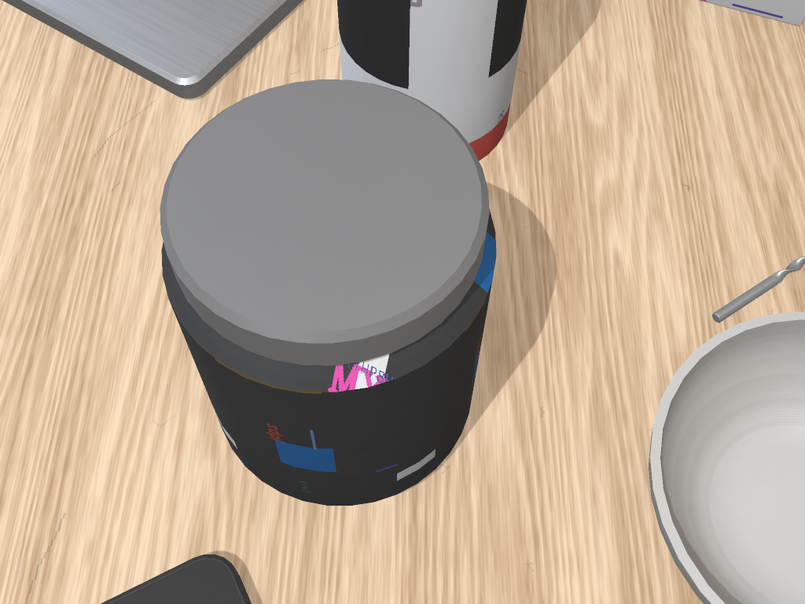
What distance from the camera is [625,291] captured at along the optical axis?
33.9 centimetres

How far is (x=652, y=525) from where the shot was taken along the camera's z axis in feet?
0.963

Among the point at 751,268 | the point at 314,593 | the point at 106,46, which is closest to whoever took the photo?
the point at 314,593

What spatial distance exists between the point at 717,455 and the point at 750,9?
22.4 cm

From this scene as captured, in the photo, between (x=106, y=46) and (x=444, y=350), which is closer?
(x=444, y=350)

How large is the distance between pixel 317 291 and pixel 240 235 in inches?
0.96

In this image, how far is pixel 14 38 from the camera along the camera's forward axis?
405 mm

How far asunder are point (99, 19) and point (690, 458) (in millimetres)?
302

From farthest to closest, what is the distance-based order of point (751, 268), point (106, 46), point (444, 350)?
point (106, 46) → point (751, 268) → point (444, 350)

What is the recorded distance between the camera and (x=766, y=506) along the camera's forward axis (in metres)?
0.293

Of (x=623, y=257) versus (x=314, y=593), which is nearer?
(x=314, y=593)

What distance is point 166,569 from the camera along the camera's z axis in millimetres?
285

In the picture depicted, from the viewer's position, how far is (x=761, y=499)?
29.4cm

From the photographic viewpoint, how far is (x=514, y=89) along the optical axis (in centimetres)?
39.2

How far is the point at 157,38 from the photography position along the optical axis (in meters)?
0.389

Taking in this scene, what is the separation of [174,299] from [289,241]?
0.036 meters

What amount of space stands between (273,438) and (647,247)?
174mm

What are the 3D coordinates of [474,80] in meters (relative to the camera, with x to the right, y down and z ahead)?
(0.026, -0.080, 0.327)

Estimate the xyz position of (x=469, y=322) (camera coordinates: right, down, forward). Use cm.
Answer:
(1.7, 0.5, 22.7)

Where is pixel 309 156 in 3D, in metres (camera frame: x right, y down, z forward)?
(-0.023, -0.037, 0.228)

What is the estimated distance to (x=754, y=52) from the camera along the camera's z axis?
0.404 m

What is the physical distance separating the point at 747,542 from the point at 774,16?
9.80 inches
